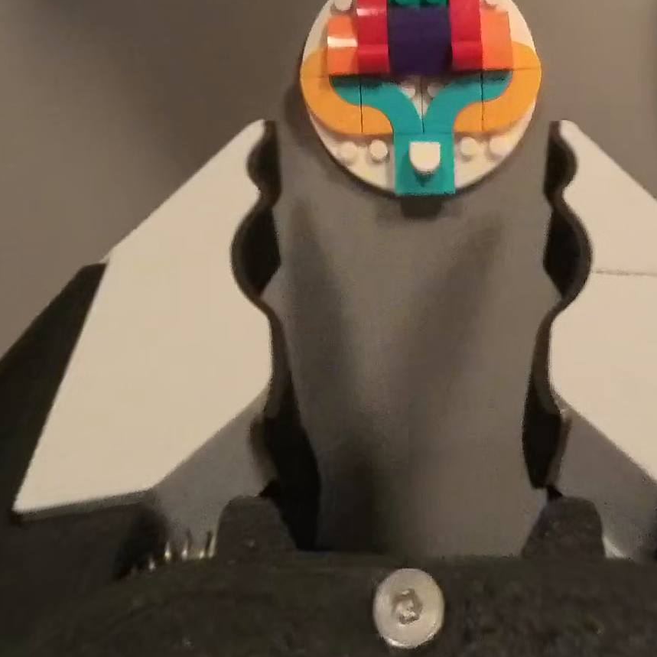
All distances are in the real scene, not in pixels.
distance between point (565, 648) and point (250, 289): 6.5 cm.
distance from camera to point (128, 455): 7.5 cm.
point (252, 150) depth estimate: 11.8 cm.
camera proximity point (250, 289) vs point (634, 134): Point (250, 289).
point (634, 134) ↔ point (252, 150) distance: 10.6 cm.
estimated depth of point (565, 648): 5.3 cm.
